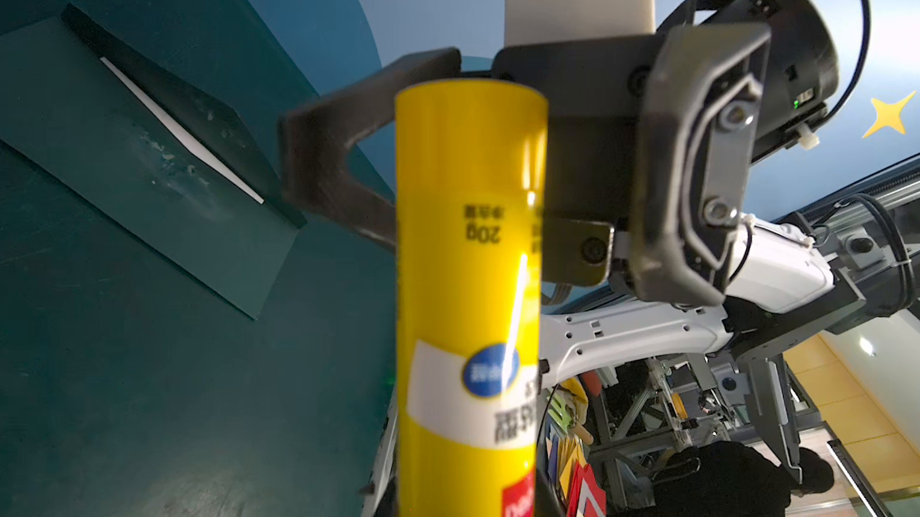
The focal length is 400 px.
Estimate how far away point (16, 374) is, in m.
0.197
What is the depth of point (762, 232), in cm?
35.1
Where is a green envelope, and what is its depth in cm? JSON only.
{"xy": [31, 84], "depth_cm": 25.3}
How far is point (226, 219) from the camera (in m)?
0.336
